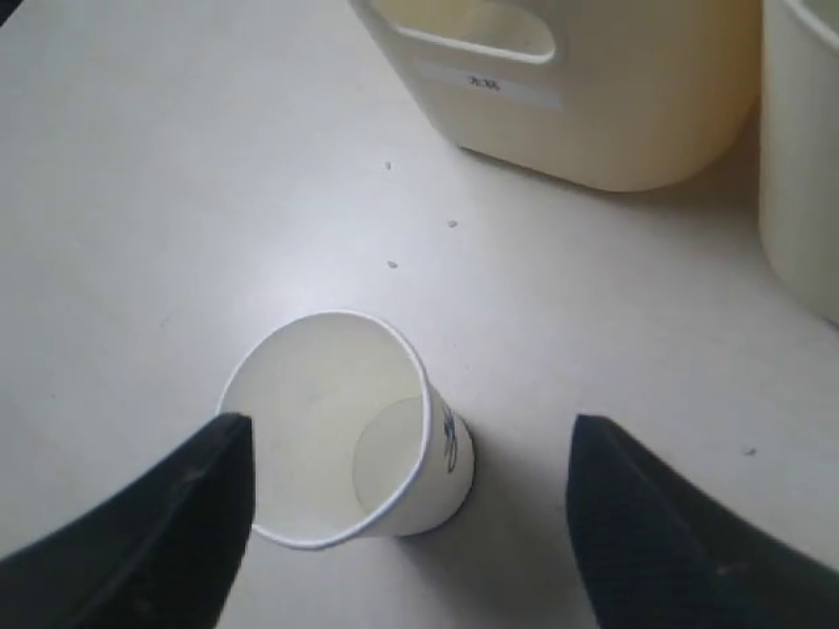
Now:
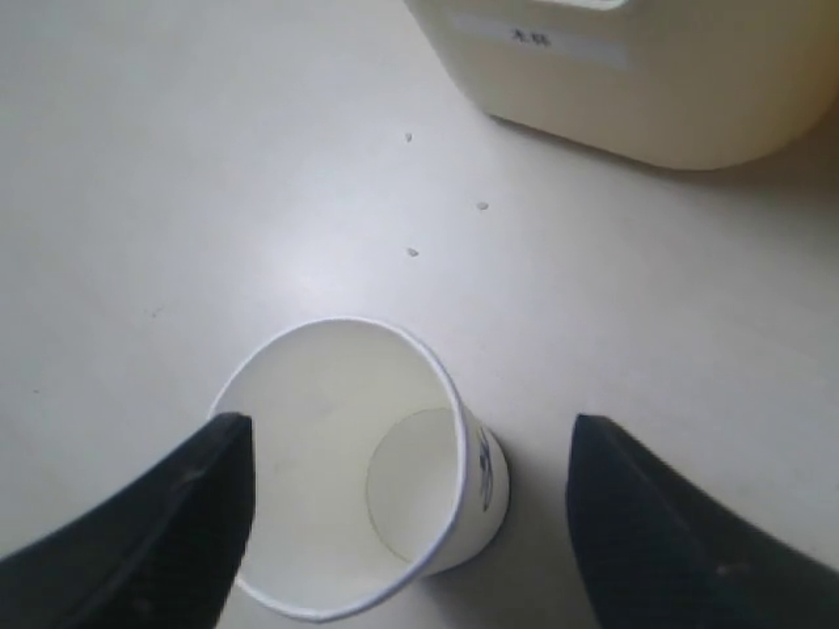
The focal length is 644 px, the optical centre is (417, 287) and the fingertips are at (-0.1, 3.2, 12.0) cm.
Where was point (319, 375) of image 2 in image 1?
[311, 365]
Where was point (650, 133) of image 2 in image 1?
[588, 160]
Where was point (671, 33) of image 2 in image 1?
[593, 82]
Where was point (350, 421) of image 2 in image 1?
[339, 408]
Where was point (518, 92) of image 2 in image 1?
[481, 128]
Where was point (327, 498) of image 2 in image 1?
[318, 473]
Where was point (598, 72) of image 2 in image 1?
[541, 112]
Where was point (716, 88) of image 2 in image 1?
[634, 124]
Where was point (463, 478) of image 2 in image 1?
[427, 438]
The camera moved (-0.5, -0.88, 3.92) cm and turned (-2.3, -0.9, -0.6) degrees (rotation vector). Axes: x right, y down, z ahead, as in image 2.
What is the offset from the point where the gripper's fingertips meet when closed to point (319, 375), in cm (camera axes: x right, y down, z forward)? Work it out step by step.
Same point in image 1: (311, 365)
Lens distortion: small
Without the rotation = (311, 365) rotated by (2.3, 0.9, 0.6) degrees = (321, 338)
Disparity in y = 338 − 375 = -37 px
Pixels from centre = 338 − 287 = 51 px
Depth = (focal length × move down − pixels from centre × move ahead) ÷ disparity = (644 × (-0.88) − 51 × 3.92) ÷ (-37) = (-566.72 − 199.92) ÷ (-37) = -766.64 ÷ (-37) = 20.7 cm
Right of the camera = (x − centre x) × depth ÷ focal length = (319 − 417) × 20.7 ÷ 644 = -3.1 cm
Down from the camera = (y − centre y) × depth ÷ focal length = (375 − 287) × 20.7 ÷ 644 = 2.8 cm
Offset = (right, down, depth) − fingertips = (-3.1, 2.8, 20.7) − (-0.1, 3.2, 12.0) = (-3.0, -0.4, 8.7) cm
Would closing now pinch that exact spot? no
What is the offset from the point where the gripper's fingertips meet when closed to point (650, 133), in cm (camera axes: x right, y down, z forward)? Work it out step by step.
Same point in image 1: (588, 160)
Lens distortion: small
Without the rotation = (588, 160) rotated by (2.3, 0.9, 0.6) degrees = (602, 134)
Disparity in x = 602 − 650 = -48 px
Pixels from centre = 602 − 417 = 185 px
Depth = (focal length × move right − pixels from centre × move ahead) ÷ disparity = (644 × (-0.5) − 185 × 3.92) ÷ (-48) = (-322 − 725.2) ÷ (-48) = -1047.2 ÷ (-48) = 21.8 cm
Right of the camera = (x − centre x) × depth ÷ focal length = (650 − 417) × 21.8 ÷ 644 = 7.9 cm
Down from the camera = (y − centre y) × depth ÷ focal length = (133 − 287) × 21.8 ÷ 644 = -5.2 cm
Offset = (right, down, depth) − fingertips = (7.9, -5.2, 21.8) − (-0.1, 3.2, 12.0) = (8.0, -8.4, 9.8) cm
Would closing now pinch that exact spot? no
